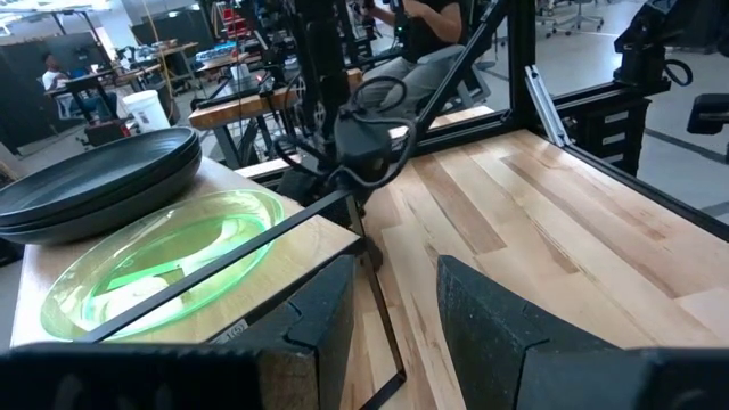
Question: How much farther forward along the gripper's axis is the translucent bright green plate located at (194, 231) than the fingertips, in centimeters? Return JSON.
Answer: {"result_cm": 16.8}

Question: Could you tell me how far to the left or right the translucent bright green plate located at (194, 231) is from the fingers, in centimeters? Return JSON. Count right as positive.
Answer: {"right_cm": -14.7}

